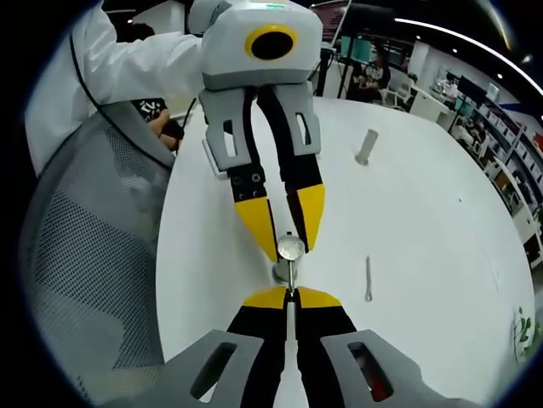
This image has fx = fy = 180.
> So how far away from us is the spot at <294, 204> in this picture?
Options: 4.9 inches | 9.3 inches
4.9 inches
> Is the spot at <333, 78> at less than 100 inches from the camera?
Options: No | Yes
Yes
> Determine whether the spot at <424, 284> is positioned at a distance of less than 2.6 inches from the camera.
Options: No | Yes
No
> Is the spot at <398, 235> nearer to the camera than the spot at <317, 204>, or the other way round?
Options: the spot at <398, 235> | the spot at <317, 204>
the spot at <317, 204>
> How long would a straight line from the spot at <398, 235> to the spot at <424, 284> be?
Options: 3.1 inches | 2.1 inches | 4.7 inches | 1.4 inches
3.1 inches
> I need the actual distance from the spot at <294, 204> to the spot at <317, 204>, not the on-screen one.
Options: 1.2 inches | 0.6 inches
0.6 inches
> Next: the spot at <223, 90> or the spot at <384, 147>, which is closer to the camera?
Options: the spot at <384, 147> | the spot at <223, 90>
the spot at <223, 90>
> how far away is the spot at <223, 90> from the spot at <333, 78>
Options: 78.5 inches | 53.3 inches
78.5 inches
